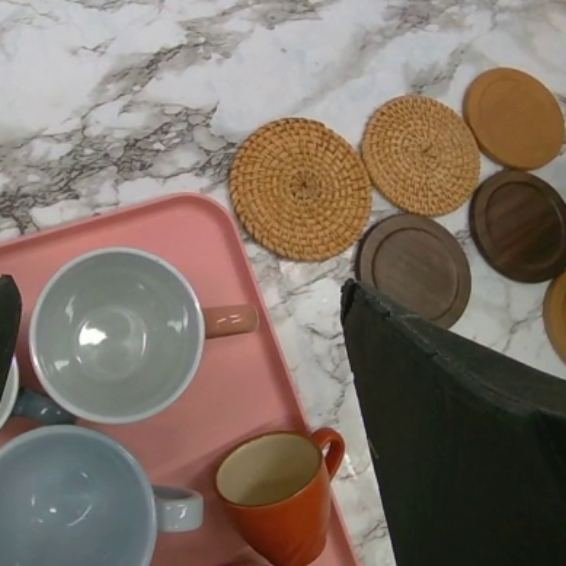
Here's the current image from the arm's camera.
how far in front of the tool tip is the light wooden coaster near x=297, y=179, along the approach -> 21 cm in the pointing direction.
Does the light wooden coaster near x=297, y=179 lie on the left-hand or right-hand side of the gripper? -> Should be right.
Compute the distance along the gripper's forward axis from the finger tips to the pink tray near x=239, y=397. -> 7 cm in the pointing direction.
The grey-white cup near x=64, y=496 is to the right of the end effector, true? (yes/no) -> no
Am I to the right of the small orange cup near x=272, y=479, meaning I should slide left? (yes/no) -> no
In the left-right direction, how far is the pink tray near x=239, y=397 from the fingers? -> Should be 3 cm right.
